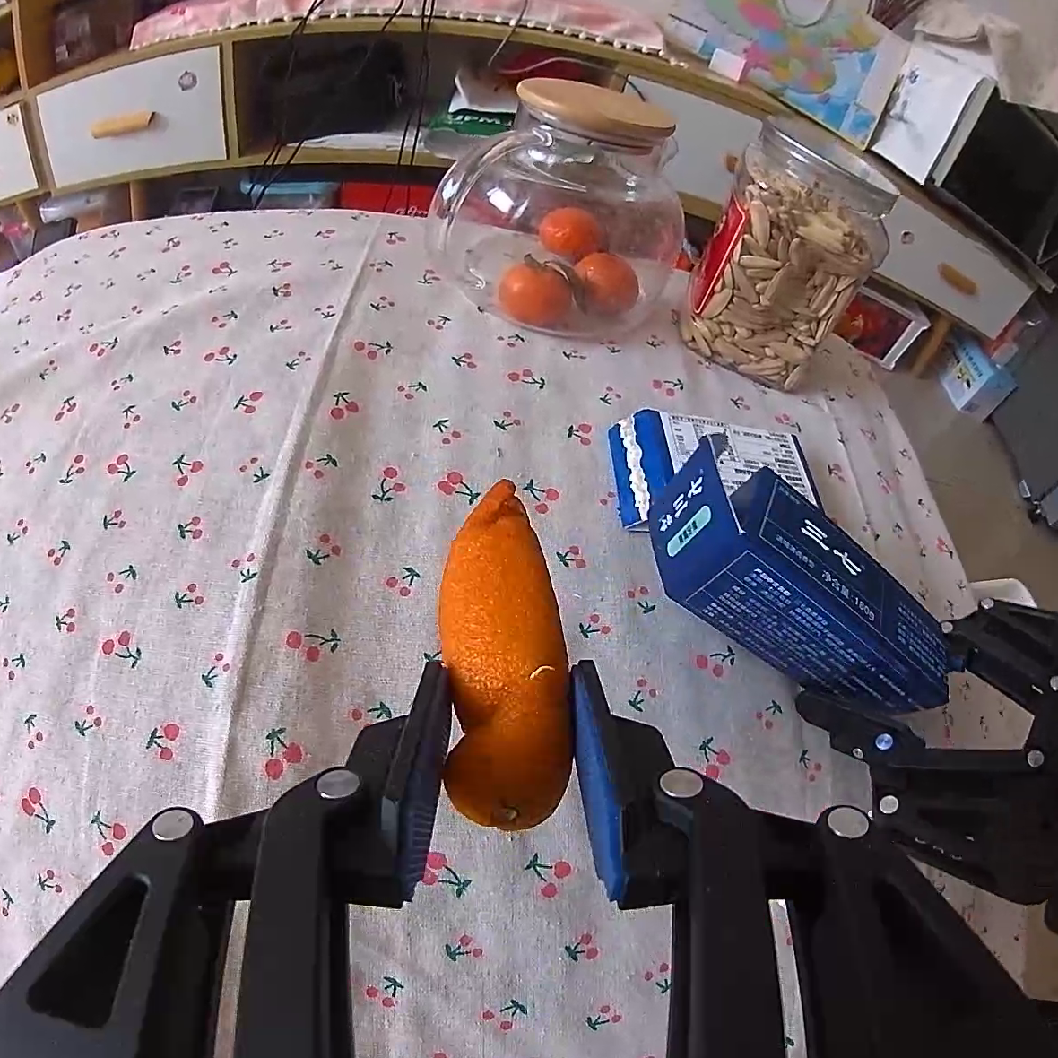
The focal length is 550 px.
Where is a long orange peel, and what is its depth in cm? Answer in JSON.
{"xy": [499, 616], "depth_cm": 11.5}
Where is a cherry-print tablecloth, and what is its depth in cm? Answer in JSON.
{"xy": [162, 490], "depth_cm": 20.1}
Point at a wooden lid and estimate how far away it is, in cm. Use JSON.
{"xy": [596, 110], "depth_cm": 20.0}
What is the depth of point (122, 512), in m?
0.193
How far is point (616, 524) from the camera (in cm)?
23.7
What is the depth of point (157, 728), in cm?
15.8
